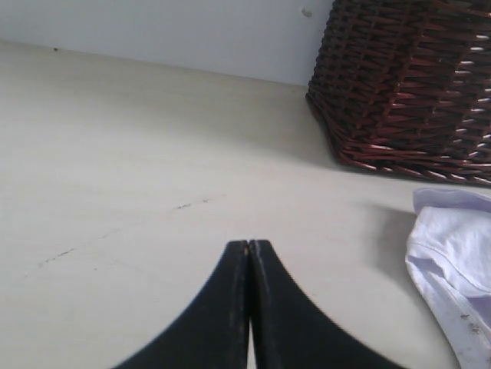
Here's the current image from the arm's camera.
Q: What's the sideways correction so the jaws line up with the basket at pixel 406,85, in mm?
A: Best guess: 178 mm to the right.
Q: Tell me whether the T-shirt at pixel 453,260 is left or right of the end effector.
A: Looks like right.
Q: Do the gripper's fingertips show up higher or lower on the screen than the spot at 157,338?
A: The gripper's fingertips are higher in the frame.
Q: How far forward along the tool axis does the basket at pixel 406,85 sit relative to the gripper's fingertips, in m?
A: 0.324 m from the fingertips.
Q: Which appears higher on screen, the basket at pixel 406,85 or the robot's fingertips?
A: The basket at pixel 406,85 is higher in the photo.
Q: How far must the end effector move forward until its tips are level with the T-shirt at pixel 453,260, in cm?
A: 20.7 cm.
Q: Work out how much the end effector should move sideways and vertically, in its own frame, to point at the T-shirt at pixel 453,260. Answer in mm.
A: It's 197 mm to the right and 138 mm down in the gripper's frame.
